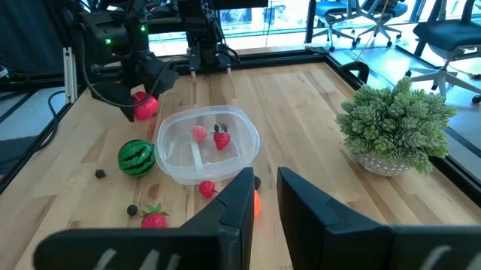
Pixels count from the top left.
How close are the fingertips to the pink ball @ (197, 133), distance-wise in cm?
Answer:
38.4 centimeters
Tool tip moves 60 centimeters along its heading. Still short of the strawberry @ (222, 139) afterwards? True or false?
Answer:
false
Does the strawberry @ (222, 139) lie left or right of the jaws?
Answer:
left
